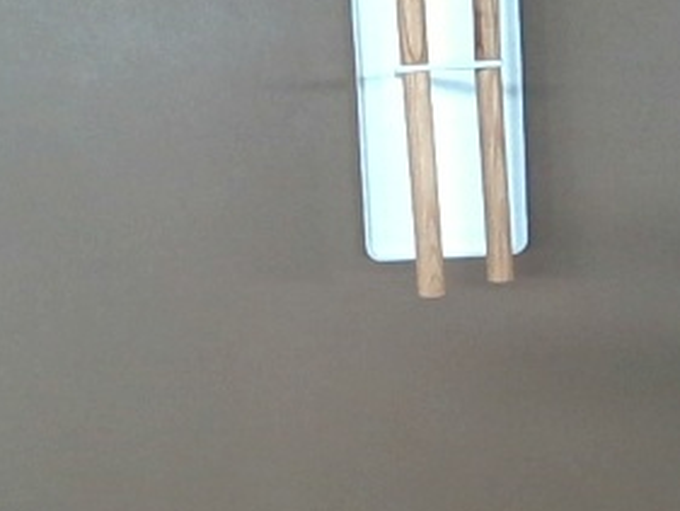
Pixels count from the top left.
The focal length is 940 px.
> Looking at this photo, what's the depth of the spot at <127, 444> (inches)?
Its depth is about 26.0 in.
> what is distance of the spot at <385, 178> to the camera
(in inches)
The spot at <385, 178> sits about 23.6 in away.
> How far back from the lens is the spot at <257, 369> (inches)?
It's about 25.4 in away.
> How far off is the spot at <146, 3> from whoever took this picture (inches)?
Estimated at 24.1 in.
> Checking: how far is the spot at <6, 1> from my camera right now (inches)?
It's roughly 24.4 in from the lens.
> In this picture, how far from the camera is the spot at <209, 391> (inches)?
That's 25.6 in.
